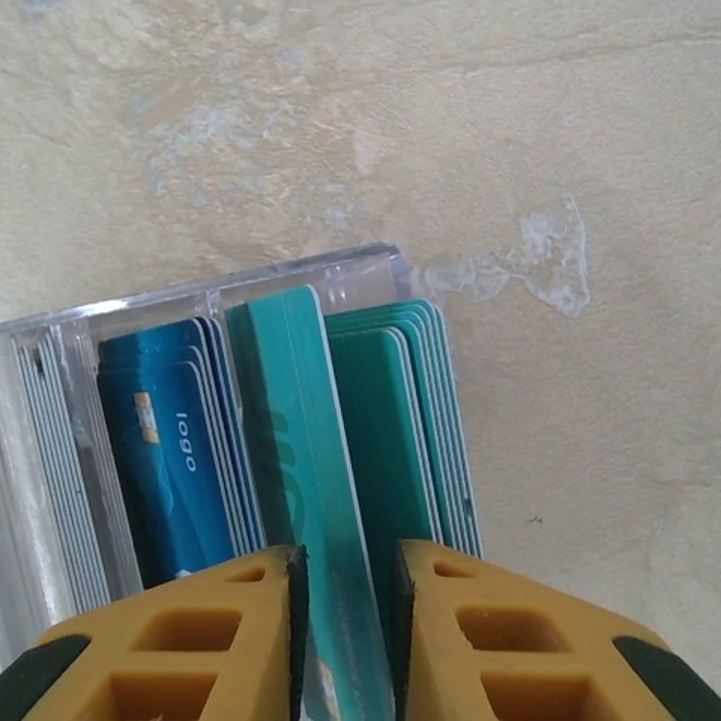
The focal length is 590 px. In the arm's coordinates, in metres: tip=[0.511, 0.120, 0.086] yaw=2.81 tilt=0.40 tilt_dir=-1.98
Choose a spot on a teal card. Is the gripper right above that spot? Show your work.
Teal card: pixel (305, 436)
Going straight down, the gripper lands at: (350, 570)
Gap right in the picture ~ -0.007 m
Gap up in the picture ~ 0.021 m
Picture right, in the arm's axes = (cos(yaw), sin(yaw)) = (cos(2.81), sin(2.81)) = (-0.946, 0.326)
Picture up, in the arm's axes = (-sin(yaw), cos(yaw)) = (-0.326, -0.946)
Move = gap right * picture right + gap up * picture up = -0.007 * (-0.946, 0.326) + 0.021 * (-0.326, -0.946) = (0.000, -0.022) m
Goal = tip + move = (0.511, 0.120) + (0.000, -0.022) = (0.511, 0.098) m
Length of the move = sqrt(0.000**2 + (-0.022)**2) = 0.022 m
Lined up (within 0.02 m)? 0.022 >= 0.02, so no
